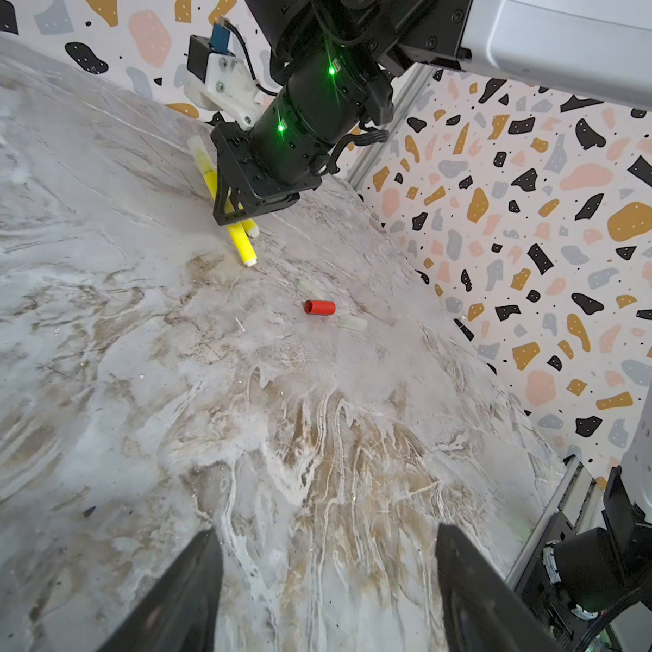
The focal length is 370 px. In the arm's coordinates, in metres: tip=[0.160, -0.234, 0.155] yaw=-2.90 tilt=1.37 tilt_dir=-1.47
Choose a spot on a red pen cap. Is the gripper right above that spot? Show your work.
Red pen cap: at (320, 308)
Spot straight below the gripper: below the picture
Offset right in the picture ≈ 0.082 m
Offset up in the picture ≈ 0.315 m
Picture right, in the arm's axes = (cos(yaw), sin(yaw)) = (cos(-2.90), sin(-2.90)) = (-0.971, -0.239)
Picture up, in the arm's axes = (-sin(yaw), cos(yaw)) = (0.239, -0.971)
Move = offset right × picture right + offset up × picture up = 0.082 × (-0.971, -0.239) + 0.315 × (0.239, -0.971) = (-0.004, -0.325) m
Goal = tip + move = (0.160, -0.234) + (-0.004, -0.325) = (0.156, -0.559) m
Length of the move = √((-0.004)² + (-0.325)²) = 0.325 m
Lined up (within 0.02 m)? 0.325 ≥ 0.02, so no
